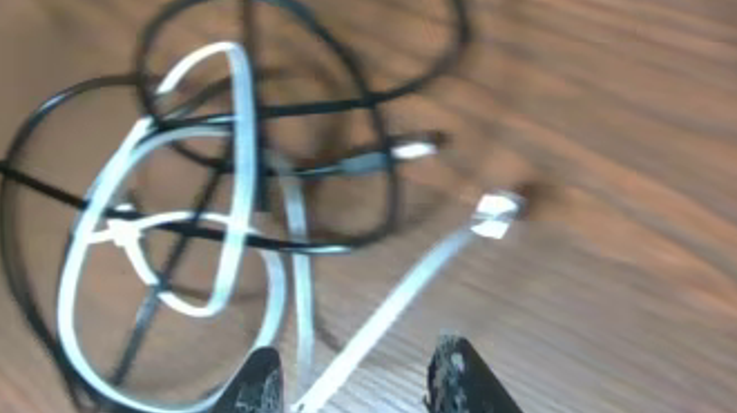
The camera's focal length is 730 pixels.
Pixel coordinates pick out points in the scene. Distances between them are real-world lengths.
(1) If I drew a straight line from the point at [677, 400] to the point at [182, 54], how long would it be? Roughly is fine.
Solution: 25 cm
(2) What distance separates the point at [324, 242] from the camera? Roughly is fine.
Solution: 29 cm
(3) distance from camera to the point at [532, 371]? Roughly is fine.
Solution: 25 cm
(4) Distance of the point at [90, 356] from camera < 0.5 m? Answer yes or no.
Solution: Yes
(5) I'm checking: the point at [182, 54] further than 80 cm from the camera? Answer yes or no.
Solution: No
